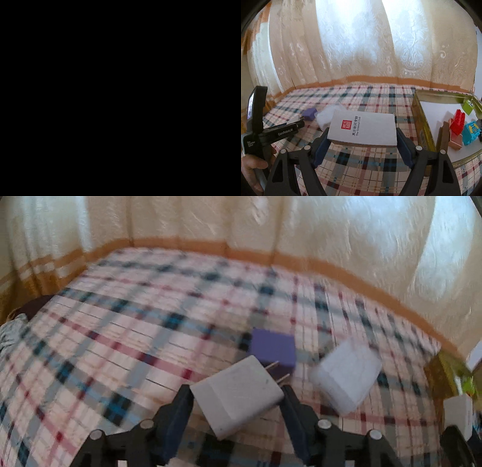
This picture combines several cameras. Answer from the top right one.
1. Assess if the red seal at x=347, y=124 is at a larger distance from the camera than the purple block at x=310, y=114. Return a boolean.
False
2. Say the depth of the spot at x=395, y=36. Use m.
0.244 m
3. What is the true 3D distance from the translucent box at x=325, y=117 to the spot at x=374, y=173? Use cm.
16.4 cm
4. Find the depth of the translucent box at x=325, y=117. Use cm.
21.1 cm
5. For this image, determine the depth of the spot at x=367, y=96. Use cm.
30.7 cm
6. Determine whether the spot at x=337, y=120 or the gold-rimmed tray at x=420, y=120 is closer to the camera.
The spot at x=337, y=120
